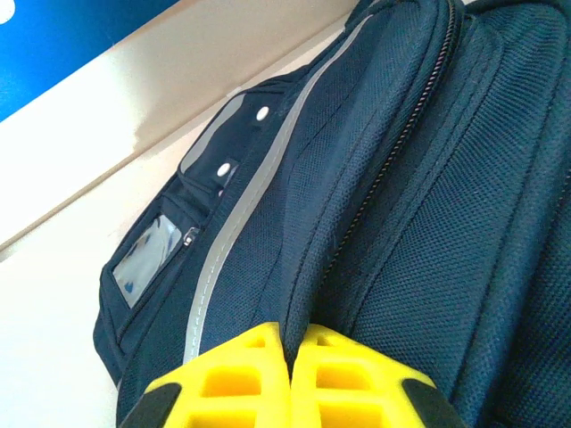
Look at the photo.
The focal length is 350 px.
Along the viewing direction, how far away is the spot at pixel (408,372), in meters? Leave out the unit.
0.066
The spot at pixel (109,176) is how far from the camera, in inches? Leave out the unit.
19.9
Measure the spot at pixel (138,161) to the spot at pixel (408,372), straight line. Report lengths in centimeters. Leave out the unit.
50.6
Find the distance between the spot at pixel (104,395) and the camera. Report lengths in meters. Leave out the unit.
0.364
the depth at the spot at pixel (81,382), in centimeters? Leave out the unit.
37.8
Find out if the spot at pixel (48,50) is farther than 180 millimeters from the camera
Yes.
